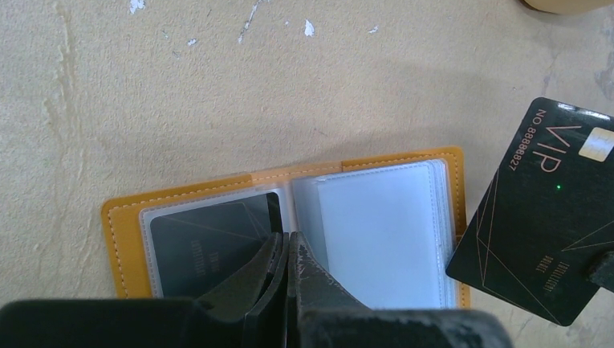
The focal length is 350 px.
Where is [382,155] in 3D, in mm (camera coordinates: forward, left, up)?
(180, -39, 10)

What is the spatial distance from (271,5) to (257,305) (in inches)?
5.03

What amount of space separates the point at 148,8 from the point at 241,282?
107 mm

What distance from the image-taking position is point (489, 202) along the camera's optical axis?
0.14m

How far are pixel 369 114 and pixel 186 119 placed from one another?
0.09 m

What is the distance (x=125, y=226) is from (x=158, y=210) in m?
0.01

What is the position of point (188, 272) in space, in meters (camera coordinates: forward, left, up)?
(0.132, 0.046, -0.038)

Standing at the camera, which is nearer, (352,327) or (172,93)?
(352,327)

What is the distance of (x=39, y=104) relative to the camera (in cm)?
11.5

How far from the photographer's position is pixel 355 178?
14.7cm

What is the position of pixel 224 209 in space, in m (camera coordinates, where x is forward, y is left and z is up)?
(0.139, 0.034, -0.014)

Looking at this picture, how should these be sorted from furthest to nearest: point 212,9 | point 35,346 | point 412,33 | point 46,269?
point 412,33 → point 212,9 → point 46,269 → point 35,346

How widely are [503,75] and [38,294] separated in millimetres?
264

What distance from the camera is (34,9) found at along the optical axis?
11.4 cm

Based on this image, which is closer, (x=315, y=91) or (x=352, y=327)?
(x=352, y=327)

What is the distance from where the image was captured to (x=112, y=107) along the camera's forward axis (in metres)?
0.12

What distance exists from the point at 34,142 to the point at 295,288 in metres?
0.10

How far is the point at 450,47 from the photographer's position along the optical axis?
199mm

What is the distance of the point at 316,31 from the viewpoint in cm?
16.0

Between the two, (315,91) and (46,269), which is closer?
(46,269)

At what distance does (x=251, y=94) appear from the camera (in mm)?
148

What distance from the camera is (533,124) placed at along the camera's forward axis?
0.13m

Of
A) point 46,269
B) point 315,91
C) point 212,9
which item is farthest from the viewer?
point 315,91
